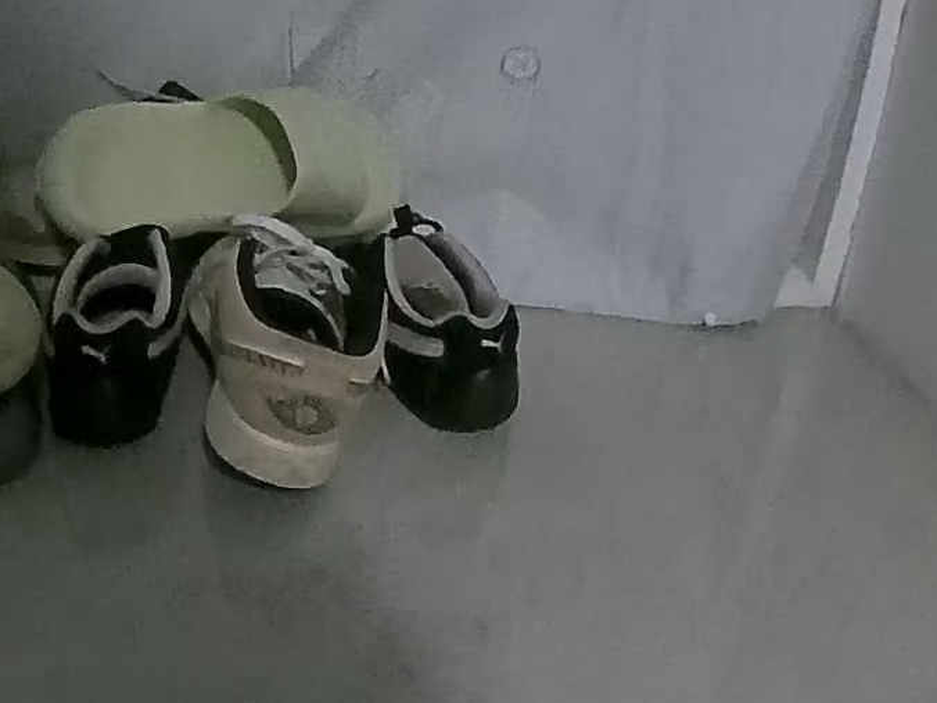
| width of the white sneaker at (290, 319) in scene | 9.0 cm. |
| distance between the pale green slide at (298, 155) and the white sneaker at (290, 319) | 14.5 cm. |
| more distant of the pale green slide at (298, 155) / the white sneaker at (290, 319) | The pale green slide. |
